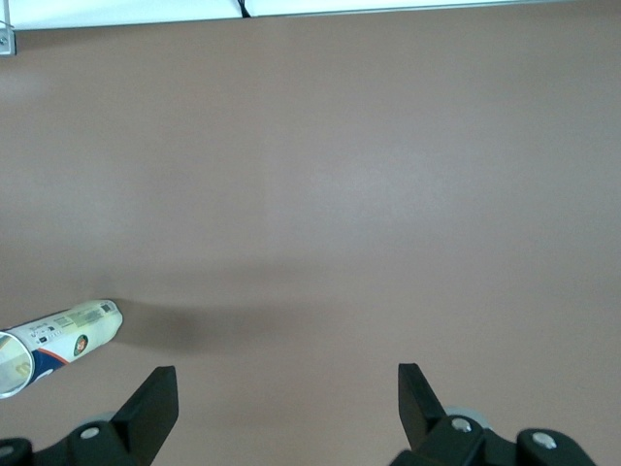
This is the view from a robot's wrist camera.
### How far off is the can at (69, 329) from whoever took this picture (inches)?
I'd say 19.3 in.

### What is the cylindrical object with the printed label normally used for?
Holding a packaged product

### From the viewpoint of this shot, is the spot at pixel (29, 305) under 10 in away?
No.

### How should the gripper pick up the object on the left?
Close the fingers gently around its sides so that it isn't crushed and doesn't roll away.

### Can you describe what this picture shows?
A mostly white container with a printed label lies on its side at the left of a plain beige-brown surface, with two black gripper fingers at the bottom of the view.

